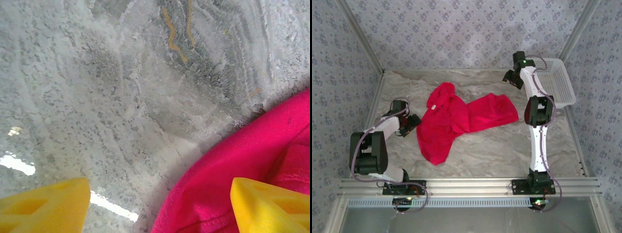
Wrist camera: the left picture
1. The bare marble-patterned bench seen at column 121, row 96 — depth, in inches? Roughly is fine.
4
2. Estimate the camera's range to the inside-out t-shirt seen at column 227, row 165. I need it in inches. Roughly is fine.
4
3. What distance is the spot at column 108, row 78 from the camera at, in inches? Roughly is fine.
4
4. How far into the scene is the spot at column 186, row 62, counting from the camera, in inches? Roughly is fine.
4
